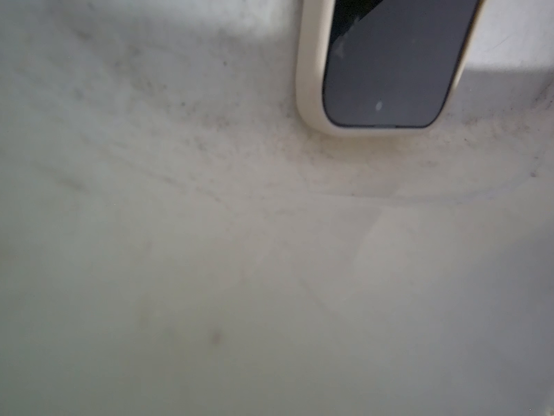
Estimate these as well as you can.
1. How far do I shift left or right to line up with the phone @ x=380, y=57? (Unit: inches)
It comes to 1.2 inches to the right.
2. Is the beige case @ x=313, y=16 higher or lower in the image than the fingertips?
In the image, the beige case @ x=313, y=16 appears higher than the fingertips.
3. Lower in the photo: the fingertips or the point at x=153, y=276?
In the photo, the fingertips appear lower than the point at x=153, y=276.
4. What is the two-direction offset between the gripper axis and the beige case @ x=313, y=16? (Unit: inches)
Move 0.3 inches to the right and 4.0 inches up.
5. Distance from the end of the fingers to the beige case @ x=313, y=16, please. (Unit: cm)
I'd put it at 10.2 centimetres.
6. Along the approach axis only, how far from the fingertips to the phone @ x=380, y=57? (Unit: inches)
About 0.8 inches.
